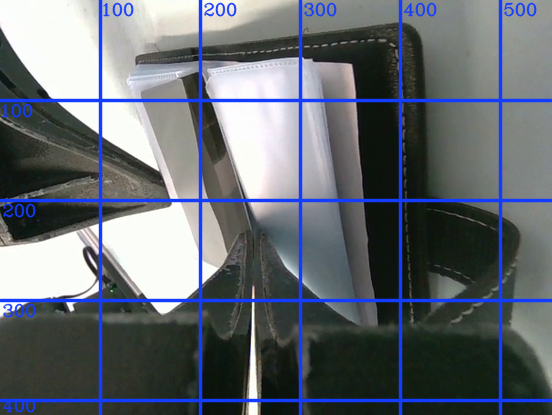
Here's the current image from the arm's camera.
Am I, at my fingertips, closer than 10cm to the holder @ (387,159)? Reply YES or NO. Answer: YES
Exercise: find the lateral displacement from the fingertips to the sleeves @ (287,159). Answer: To be in line with the sleeves @ (287,159), the fingertips should slide 1.1cm right.
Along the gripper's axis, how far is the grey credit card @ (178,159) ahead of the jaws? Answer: To be level with the grey credit card @ (178,159), the gripper must still advance 3.2cm.
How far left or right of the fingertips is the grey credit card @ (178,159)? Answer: Compared with the fingertips, the grey credit card @ (178,159) sits off to the side by 3.1cm left.
